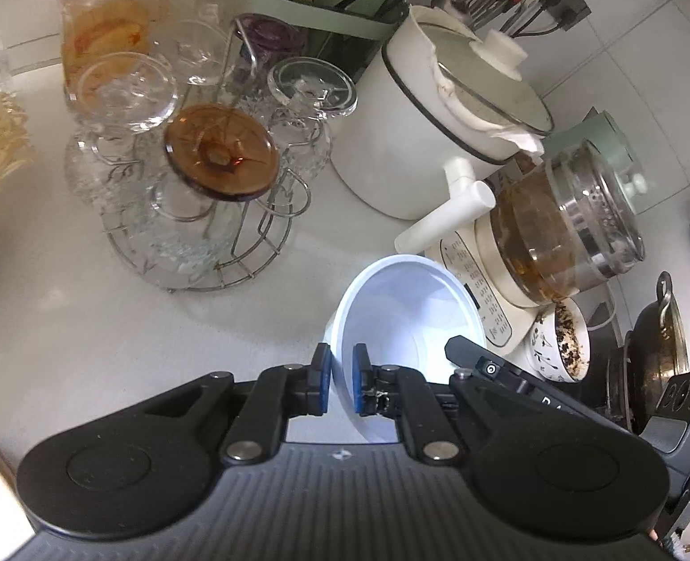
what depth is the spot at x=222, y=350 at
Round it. Roughly 24 centimeters
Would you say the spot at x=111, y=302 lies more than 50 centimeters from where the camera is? No
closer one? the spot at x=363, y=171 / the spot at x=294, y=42 The spot at x=294, y=42
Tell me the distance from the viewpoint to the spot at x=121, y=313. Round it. Roughly 20 centimeters
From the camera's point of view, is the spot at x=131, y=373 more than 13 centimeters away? Yes
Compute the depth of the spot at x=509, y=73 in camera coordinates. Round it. Roughly 23 centimeters
